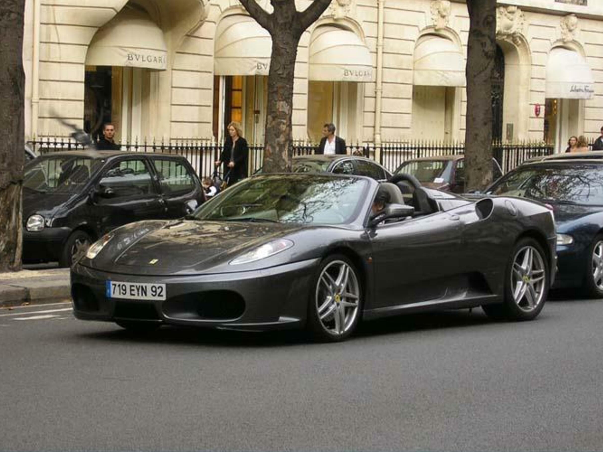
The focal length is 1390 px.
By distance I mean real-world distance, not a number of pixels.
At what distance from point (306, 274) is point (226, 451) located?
3.36 metres

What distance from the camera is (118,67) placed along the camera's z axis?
30182 millimetres

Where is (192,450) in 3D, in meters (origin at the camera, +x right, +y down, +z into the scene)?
(-0.50, 1.04, 6.42)

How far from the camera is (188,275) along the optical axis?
9429 mm

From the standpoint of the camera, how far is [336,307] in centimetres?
1006

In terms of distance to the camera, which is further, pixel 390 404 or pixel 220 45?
pixel 220 45

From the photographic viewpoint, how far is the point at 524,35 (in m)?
40.2

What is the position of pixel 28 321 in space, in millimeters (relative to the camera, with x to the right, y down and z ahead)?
(-2277, 796, 11528)

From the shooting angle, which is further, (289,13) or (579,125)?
(579,125)

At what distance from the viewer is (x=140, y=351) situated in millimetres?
9444

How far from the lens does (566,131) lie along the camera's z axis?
4370cm

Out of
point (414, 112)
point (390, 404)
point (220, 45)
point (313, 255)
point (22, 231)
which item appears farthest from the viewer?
point (414, 112)

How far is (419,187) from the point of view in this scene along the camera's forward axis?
37.0 feet

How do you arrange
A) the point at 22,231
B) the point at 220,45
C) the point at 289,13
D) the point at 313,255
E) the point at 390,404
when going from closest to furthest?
the point at 390,404
the point at 313,255
the point at 22,231
the point at 289,13
the point at 220,45

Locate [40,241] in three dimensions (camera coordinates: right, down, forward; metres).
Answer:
(-3.02, 0.18, 16.01)

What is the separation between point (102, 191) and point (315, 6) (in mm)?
4048

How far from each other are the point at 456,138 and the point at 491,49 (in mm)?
17232

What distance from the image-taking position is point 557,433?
23.4 feet

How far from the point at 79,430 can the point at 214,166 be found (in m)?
19.6

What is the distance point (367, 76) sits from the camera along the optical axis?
3406 cm

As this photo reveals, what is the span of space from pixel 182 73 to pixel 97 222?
1442cm

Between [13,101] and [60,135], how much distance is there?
12.8 metres

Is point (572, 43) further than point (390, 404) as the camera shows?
Yes
